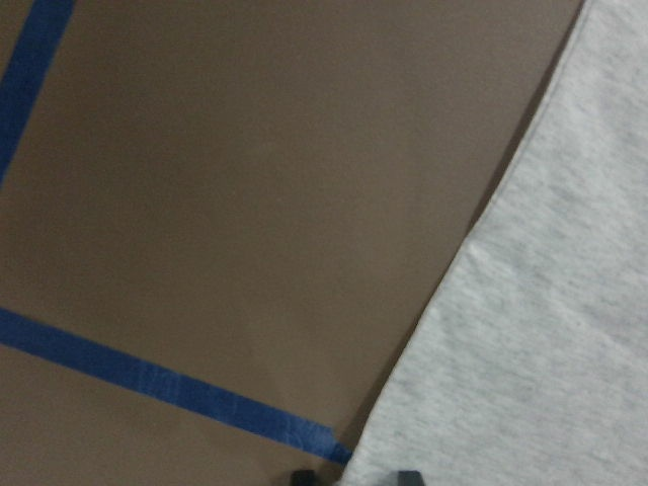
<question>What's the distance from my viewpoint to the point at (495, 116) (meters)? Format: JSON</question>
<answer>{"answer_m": 0.147}</answer>
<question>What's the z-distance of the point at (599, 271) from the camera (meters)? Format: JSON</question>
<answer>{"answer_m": 0.156}</answer>
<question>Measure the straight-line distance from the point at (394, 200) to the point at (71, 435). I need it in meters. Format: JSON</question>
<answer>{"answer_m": 0.121}</answer>
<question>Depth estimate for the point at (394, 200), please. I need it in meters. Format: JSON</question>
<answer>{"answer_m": 0.145}</answer>
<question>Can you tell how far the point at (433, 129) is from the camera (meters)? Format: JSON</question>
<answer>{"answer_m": 0.145}</answer>
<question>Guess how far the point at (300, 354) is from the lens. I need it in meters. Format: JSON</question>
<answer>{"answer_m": 0.147}</answer>
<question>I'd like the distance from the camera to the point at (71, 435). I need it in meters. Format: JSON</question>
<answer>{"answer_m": 0.141}</answer>
